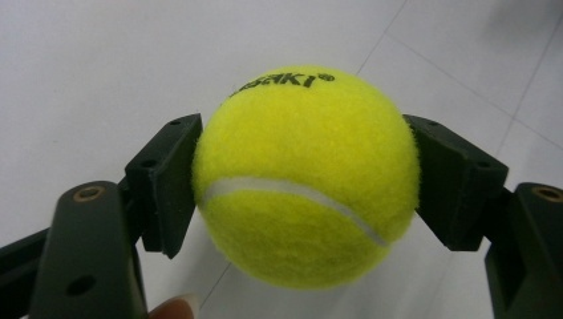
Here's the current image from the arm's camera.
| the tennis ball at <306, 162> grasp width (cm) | 6.7 |
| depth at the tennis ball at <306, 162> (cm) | 7.1 |
